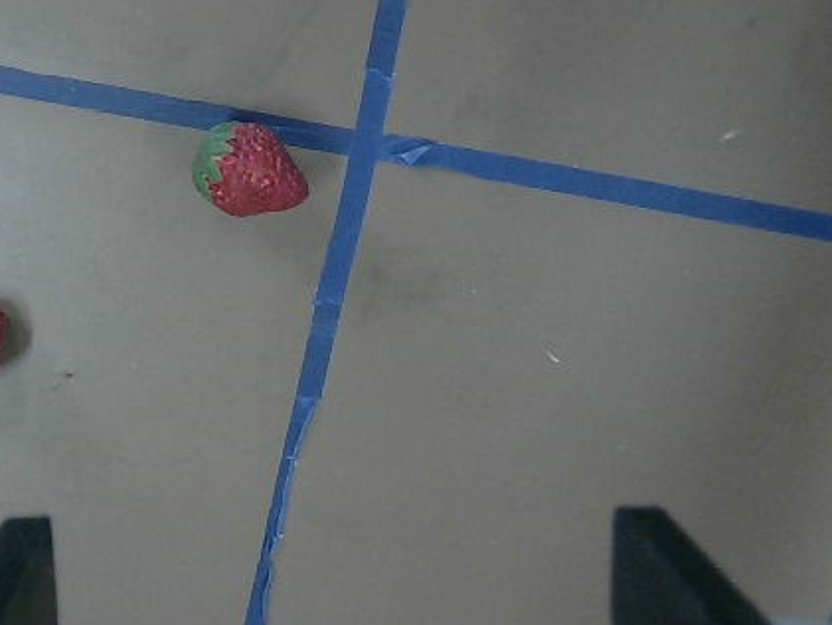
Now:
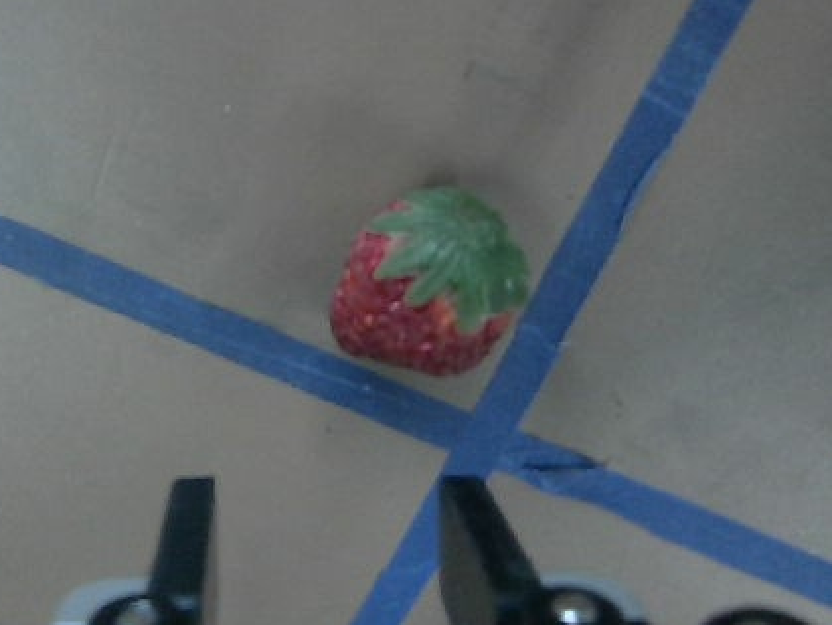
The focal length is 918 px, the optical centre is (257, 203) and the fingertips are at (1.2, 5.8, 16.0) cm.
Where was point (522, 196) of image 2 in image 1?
out of view
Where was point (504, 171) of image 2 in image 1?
out of view
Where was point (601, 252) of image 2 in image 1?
[399, 17]
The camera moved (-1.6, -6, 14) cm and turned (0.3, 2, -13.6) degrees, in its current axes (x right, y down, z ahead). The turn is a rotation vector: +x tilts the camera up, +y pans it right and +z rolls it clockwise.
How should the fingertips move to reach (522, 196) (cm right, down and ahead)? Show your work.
In image 1: out of view, so can't triangulate
Depth by eye ~ 17.7 cm
Right of the camera = (x - centre x) * depth / focal length = (522 - 257) * 17.7 / 918 = 5.1 cm
Down from the camera = (y - centre y) * depth / focal length = (196 - 203) * 17.7 / 918 = -0.1 cm
Offset = (right, down, depth) - fingertips = (5.1, -0.1, 17.7) - (1.2, 5.8, 16.0) = (3.9, -5.9, 1.7) cm
Is that point where the fingertips would close? no
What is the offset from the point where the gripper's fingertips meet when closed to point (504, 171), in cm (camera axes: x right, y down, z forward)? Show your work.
In image 1: out of view, so can't triangulate
Depth by eye ~ 17.6 cm
Right of the camera = (x - centre x) * depth / focal length = (504 - 257) * 17.6 / 918 = 4.7 cm
Down from the camera = (y - centre y) * depth / focal length = (171 - 203) * 17.6 / 918 = -0.6 cm
Offset = (right, down, depth) - fingertips = (4.7, -0.6, 17.6) - (1.2, 5.8, 16.0) = (3.5, -6.4, 1.6) cm
Is that point where the fingertips would close? no
